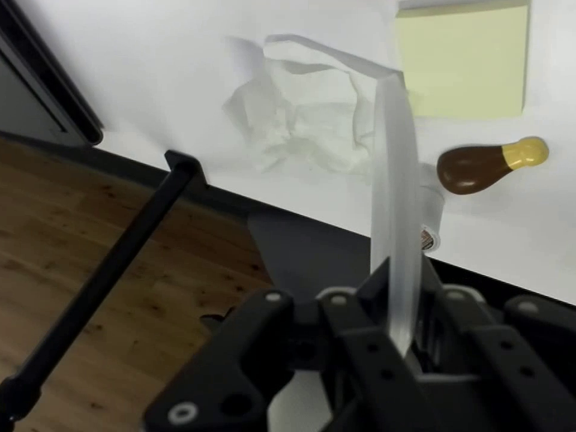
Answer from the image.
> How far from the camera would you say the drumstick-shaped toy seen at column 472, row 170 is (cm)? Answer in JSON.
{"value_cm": 34.1}
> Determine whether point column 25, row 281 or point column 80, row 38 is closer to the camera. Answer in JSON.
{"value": "point column 80, row 38"}
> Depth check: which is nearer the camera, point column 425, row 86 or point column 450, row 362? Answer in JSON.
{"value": "point column 450, row 362"}
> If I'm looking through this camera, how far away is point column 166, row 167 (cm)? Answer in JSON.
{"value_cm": 58.0}
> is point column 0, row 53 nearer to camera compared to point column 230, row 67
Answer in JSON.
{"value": false}
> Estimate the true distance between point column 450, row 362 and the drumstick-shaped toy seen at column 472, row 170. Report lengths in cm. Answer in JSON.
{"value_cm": 25.9}
